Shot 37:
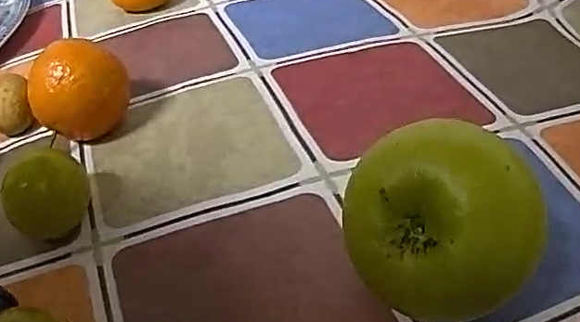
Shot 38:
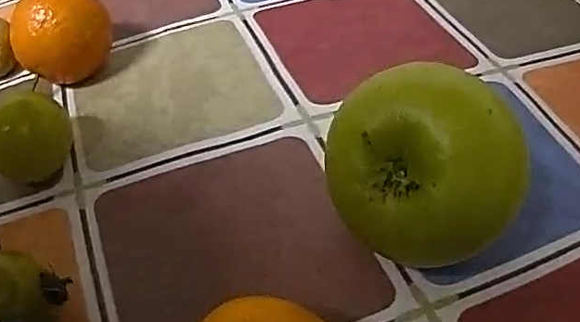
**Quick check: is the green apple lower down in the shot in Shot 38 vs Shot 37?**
no

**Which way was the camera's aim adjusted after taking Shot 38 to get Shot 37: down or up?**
up

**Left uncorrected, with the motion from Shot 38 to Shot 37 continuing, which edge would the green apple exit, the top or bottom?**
bottom

